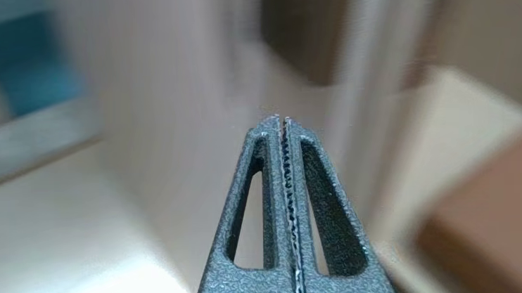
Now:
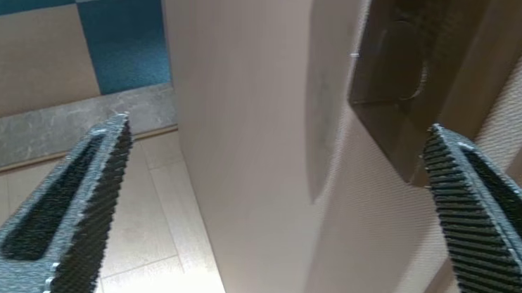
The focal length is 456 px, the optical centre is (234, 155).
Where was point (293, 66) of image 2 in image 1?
[199, 34]
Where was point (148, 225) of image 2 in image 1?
[87, 237]
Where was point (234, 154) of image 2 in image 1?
[160, 138]
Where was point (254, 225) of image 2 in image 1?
[191, 197]
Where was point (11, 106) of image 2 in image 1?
out of view
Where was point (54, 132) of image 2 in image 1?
out of view
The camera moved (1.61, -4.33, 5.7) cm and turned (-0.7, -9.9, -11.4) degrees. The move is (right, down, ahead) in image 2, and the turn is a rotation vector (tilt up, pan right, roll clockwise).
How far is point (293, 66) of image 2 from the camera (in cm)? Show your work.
Match in image 1: (199, 34)
Lens distortion: small
Without the rotation = (199, 34) rotated by (0.7, 9.9, 11.4) degrees = (303, 31)
Parallax in y = 31 − 66 = -35 px
Pixels from centre = 31 − 155 = -124 px
Depth = (focal length × move down − pixels from centre × move ahead) / parallax = (456 × (-4.33) − (-124) × 5.7) / (-35) = (-1974.48 − (-706.8)) / (-35) = -1267.68 / (-35) = 36.2 cm
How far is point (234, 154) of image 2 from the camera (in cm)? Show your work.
Match in image 1: (160, 138)
Lens distortion: small
Without the rotation = (160, 138) rotated by (0.7, 9.9, 11.4) degrees = (244, 126)
Parallax in y = 126 − 154 = -28 px
Pixels from centre = 126 − 155 = -29 px
Depth = (focal length × move down − pixels from centre × move ahead) / parallax = (456 × (-4.33) − (-29) × 5.7) / (-28) = (-1974.48 − (-165.3)) / (-28) = -1809.18 / (-28) = 64.6 cm
